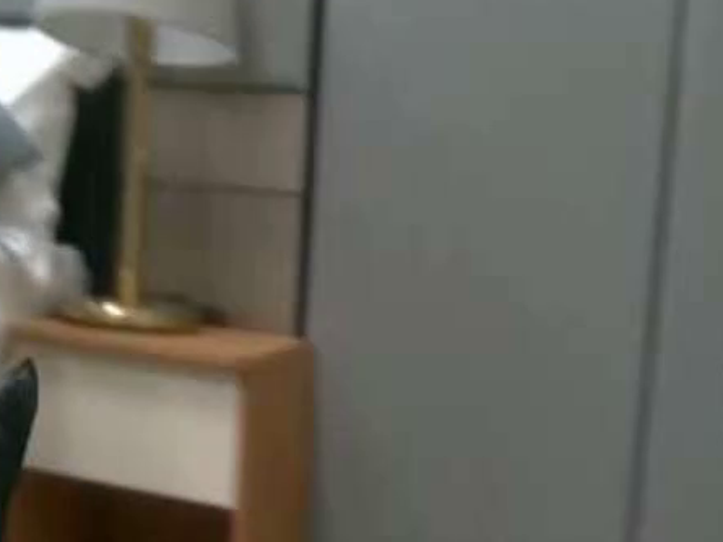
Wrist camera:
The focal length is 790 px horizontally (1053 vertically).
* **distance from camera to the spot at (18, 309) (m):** 1.18
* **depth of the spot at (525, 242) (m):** 1.33
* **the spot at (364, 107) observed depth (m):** 1.38
